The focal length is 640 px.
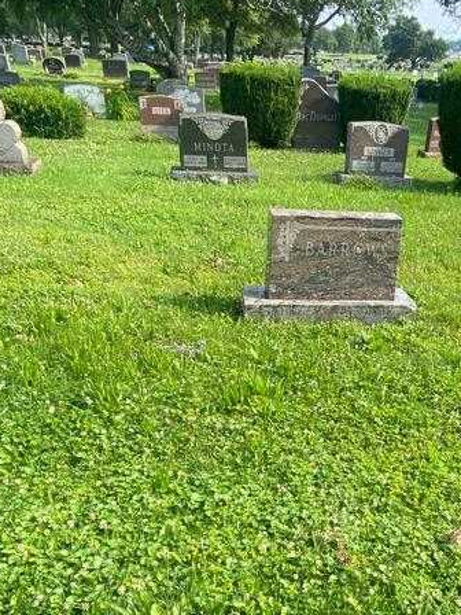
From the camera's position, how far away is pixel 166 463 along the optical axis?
3.61 m

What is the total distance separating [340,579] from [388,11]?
30041mm

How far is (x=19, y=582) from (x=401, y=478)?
1978mm

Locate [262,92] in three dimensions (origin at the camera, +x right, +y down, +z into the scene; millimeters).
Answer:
(889, -4793, 15890)

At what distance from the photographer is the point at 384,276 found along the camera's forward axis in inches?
218

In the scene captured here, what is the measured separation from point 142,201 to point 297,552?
24.8 ft

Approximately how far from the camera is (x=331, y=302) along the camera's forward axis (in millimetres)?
5566

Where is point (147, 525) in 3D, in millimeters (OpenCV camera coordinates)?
(-402, 1083, 3093)

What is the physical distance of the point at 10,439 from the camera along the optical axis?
3840 millimetres

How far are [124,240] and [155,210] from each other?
5.04 ft

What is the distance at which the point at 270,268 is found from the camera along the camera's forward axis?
5.58 m

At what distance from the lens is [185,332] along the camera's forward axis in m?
5.22

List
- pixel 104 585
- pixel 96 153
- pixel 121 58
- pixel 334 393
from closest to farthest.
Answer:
pixel 104 585 < pixel 334 393 < pixel 96 153 < pixel 121 58

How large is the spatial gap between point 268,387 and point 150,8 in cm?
2629

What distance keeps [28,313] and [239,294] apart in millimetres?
1804

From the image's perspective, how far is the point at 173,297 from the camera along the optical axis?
6.02 meters

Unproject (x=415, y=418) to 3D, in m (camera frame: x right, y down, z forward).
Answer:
(1.21, 0.73, 3.99)

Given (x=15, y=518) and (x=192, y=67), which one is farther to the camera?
(x=192, y=67)

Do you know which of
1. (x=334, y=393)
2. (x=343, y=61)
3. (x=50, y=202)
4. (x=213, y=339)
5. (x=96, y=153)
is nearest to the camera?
(x=334, y=393)

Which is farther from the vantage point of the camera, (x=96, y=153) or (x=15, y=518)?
(x=96, y=153)

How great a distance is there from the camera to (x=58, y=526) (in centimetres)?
311

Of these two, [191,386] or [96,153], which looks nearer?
[191,386]

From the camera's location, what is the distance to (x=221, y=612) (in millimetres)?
2551
